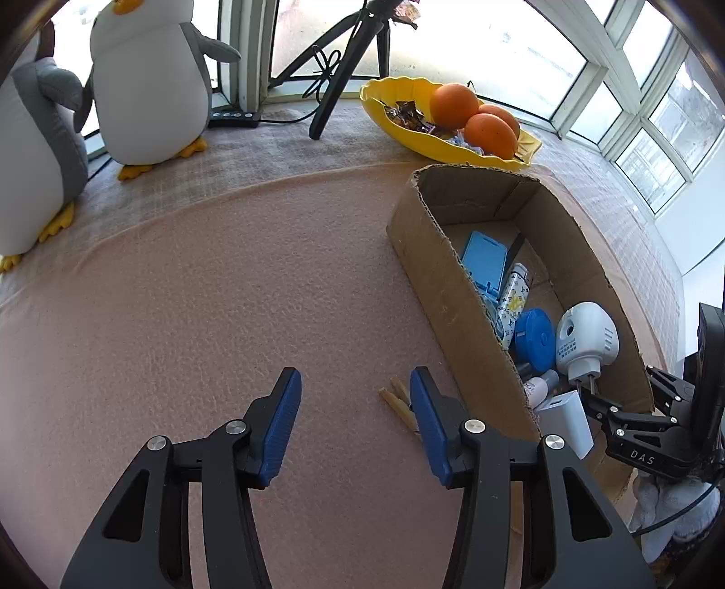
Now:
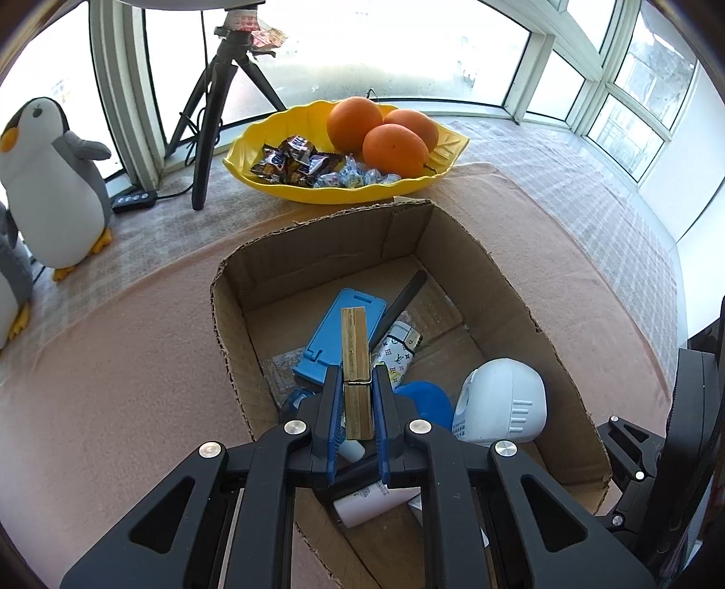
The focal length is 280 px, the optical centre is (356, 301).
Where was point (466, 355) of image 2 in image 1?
[554, 303]
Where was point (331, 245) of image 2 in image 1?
[475, 192]
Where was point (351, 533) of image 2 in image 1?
hidden
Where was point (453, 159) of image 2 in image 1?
[529, 156]
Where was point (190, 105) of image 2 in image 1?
[319, 44]
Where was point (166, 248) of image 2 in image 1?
[284, 163]
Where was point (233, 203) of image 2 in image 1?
[352, 142]
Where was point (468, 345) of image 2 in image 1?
[553, 297]
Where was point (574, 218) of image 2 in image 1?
[606, 228]
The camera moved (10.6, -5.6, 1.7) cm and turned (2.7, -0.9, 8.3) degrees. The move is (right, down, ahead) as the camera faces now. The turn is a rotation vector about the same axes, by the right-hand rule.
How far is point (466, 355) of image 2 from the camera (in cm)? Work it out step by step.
In image 1: (554, 303)
Lens distortion: too large to triangulate
Depth by eye ≈ 20.1 cm
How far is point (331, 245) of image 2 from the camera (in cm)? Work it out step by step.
In image 1: (475, 192)
Lens distortion: too large to triangulate
Depth by eye ≈ 19.1 cm
